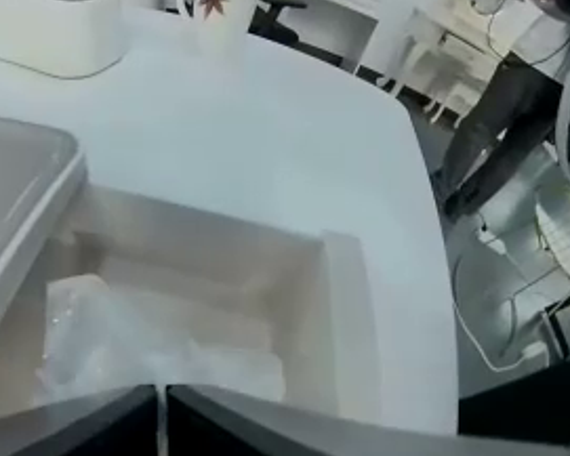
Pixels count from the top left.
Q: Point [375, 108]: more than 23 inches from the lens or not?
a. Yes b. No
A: b. No
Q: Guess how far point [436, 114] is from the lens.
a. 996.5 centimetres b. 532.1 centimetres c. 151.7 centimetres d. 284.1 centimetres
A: d. 284.1 centimetres
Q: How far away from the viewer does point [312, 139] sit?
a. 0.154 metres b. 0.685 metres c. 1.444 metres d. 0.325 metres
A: d. 0.325 metres
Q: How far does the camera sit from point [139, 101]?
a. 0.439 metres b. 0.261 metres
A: b. 0.261 metres
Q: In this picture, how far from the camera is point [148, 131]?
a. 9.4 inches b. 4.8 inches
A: a. 9.4 inches
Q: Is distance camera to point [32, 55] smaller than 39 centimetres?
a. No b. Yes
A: b. Yes
